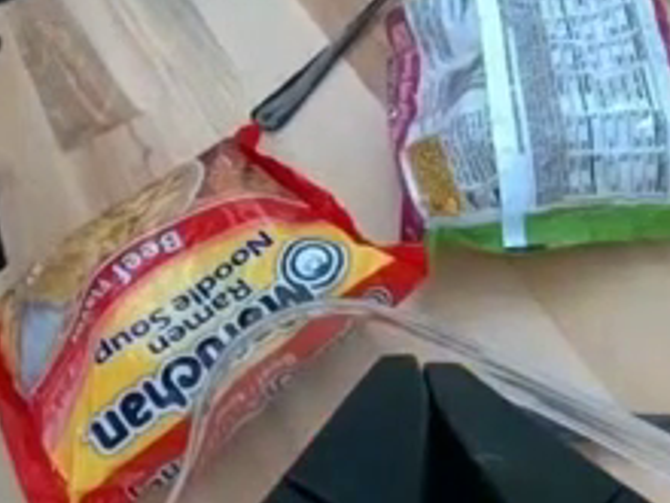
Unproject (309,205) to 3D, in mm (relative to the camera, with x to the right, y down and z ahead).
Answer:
(-9, -16, 347)

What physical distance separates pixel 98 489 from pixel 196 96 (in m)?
0.209

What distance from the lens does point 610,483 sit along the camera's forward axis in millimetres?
74

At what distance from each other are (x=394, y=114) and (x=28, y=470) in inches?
7.49

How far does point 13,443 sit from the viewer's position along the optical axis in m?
0.326

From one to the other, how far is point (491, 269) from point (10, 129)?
0.244m

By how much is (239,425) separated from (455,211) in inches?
4.04

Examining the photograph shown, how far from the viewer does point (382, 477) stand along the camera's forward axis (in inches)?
2.95

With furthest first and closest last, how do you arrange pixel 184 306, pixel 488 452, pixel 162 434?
1. pixel 184 306
2. pixel 162 434
3. pixel 488 452

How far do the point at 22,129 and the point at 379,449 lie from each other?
41.8 cm

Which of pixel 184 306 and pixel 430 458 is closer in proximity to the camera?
pixel 430 458

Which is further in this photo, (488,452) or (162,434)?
(162,434)

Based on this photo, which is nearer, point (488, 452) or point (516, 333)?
point (488, 452)

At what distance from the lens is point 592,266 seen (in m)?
0.348

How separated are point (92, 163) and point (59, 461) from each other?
0.166 metres

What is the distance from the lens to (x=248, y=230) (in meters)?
0.335

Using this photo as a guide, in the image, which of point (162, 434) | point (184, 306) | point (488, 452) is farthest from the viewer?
point (184, 306)

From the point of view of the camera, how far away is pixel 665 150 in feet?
1.069

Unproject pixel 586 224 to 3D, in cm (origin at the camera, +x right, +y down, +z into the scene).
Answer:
(8.4, -0.9, 33.3)

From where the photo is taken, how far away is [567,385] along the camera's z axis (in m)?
0.323

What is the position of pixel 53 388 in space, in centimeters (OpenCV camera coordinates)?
(-9.3, 4.5, 32.6)

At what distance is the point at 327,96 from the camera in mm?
431

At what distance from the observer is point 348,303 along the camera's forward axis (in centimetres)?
31.6
